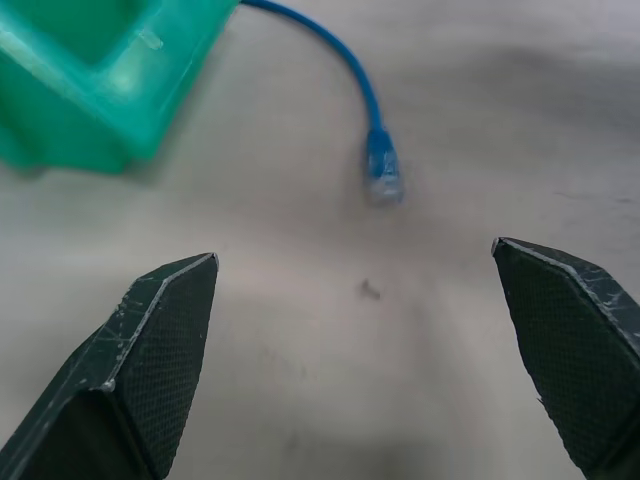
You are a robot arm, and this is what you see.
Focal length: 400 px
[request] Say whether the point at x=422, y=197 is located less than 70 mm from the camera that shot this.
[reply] Nope.
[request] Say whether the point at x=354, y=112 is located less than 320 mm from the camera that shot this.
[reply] Yep.
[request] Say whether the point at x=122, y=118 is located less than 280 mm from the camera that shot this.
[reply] Yep.
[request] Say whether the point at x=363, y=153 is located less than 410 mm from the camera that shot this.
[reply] Yep.
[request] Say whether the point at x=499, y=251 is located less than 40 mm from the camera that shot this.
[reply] Nope.
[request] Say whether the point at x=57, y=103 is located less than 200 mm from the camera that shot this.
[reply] Yep.
